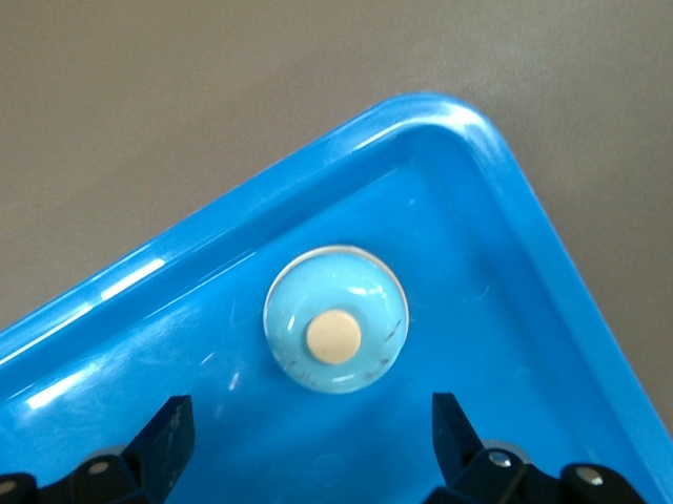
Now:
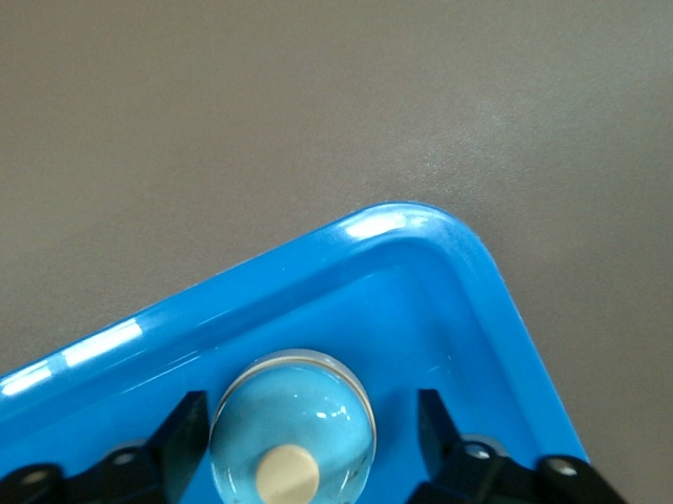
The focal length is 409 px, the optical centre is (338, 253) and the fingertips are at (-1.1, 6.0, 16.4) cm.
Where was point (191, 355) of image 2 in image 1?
[240, 256]
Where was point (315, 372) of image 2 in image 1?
[351, 257]
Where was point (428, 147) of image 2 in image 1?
[438, 46]
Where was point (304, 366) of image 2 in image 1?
[340, 254]
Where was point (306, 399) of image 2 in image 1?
[344, 278]
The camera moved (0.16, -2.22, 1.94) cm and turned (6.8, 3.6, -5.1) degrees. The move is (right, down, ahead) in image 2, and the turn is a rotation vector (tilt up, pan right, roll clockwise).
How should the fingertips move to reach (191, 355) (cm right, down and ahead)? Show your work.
Match in image 1: (240, 256)
Lens distortion: small
Without the rotation = (240, 256) rotated by (-6.8, -3.6, 5.1) degrees = (210, 295)
Parallax in y = 295 - 355 = -60 px
Pixels from centre = 295 - 253 = 42 px
Depth = (focal length · move down - pixels from centre · move ahead) / parallax = (409 · (-2.22) - 42 · 1.94) / (-60) = (-907.98 - 81.48) / (-60) = -989.46 / (-60) = 16.5 cm
Right of the camera = (x - centre x) · depth / focal length = (191 - 338) · 16.5 / 409 = -5.9 cm
Down from the camera = (y - centre y) · depth / focal length = (355 - 253) · 16.5 / 409 = 4.1 cm
From the fingertips = (right, down, depth) - fingertips = (-5.9, 4.1, 16.5) - (-1.1, 6.0, 16.4) = (-4.8, -1.9, 0.1) cm
Between the fingers? no
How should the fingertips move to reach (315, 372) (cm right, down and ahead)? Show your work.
Match in image 1: (351, 257)
Lens distortion: small
Without the rotation = (351, 257) rotated by (-6.8, -3.6, 5.1) degrees = (323, 306)
Parallax in y = 306 - 372 = -66 px
Pixels from centre = 306 - 253 = 53 px
Depth = (focal length · move down - pixels from centre · move ahead) / parallax = (409 · (-2.22) - 53 · 1.94) / (-66) = (-907.98 - 102.82) / (-66) = -1010.8 / (-66) = 15.3 cm
Right of the camera = (x - centre x) · depth / focal length = (315 - 338) · 15.3 / 409 = -0.9 cm
Down from the camera = (y - centre y) · depth / focal length = (372 - 253) · 15.3 / 409 = 4.5 cm
From the fingertips = (right, down, depth) - fingertips = (-0.9, 4.5, 15.3) - (-1.1, 6.0, 16.4) = (0.2, -1.5, -1.1) cm
Between the fingers? maybe
